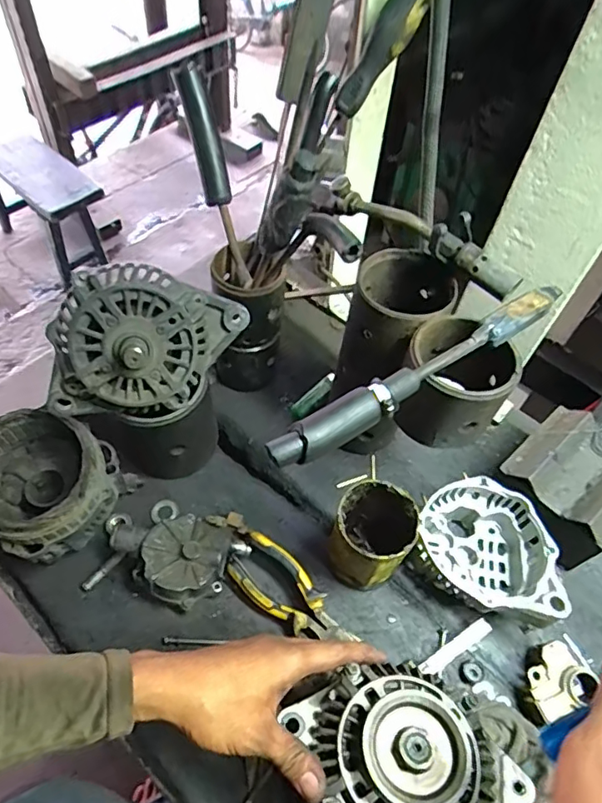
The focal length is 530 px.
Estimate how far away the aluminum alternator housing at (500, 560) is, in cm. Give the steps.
Edge pixels: (410, 557), (559, 556)
Actual size across the view ~ 15.0 cm
Size in pixels = sqrt((559 - 410)**2 + (557 - 556)**2) = 149 px
Distance = focal length * actual size / size in pixels = 530 * 15.0 / 149 = 53.4 cm
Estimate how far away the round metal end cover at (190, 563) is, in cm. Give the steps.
Edge pixels: (200, 516), (168, 604)
Actual size across the view ~ 9.6 cm
Size in pixels = sqrt((200 - 168)**2 + (604 - 516)**2) = 94 px
Distance = focal length * actual size / size in pixels = 530 * 9.6 / 94 = 54.1 cm
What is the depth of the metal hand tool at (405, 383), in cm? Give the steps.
Edge pixels: (272, 461), (560, 295)
Actual size across the view ~ 25.2 cm
Size in pixels = sqrt((560 - 272)**2 + (461 - 295)**2) = 332 px
Distance = focal length * actual size / size in pixels = 530 * 25.2 / 332 = 40.2 cm
